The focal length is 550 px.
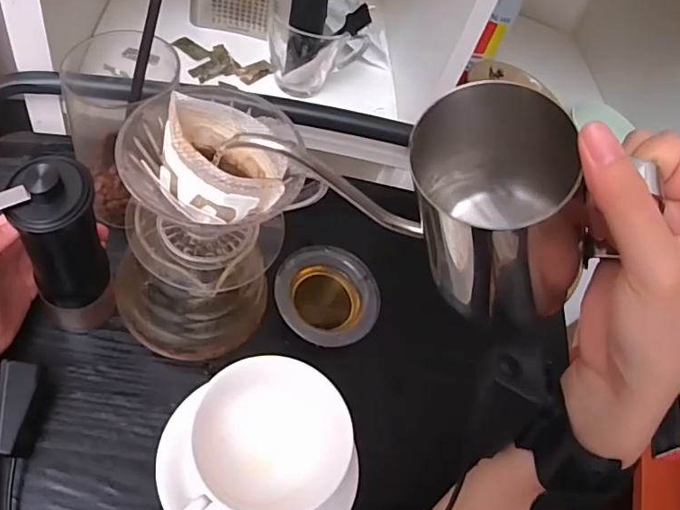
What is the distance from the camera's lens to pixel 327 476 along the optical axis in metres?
0.32

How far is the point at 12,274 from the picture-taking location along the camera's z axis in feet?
1.15

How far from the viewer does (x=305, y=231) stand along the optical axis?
19.86 inches

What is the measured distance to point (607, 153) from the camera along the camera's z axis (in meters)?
0.18

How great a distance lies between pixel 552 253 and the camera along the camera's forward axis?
22.3 cm

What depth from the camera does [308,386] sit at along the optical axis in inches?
13.11

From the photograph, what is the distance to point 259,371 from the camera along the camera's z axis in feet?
1.08

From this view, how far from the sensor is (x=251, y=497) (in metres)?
0.30

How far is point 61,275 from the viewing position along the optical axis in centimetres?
33.5
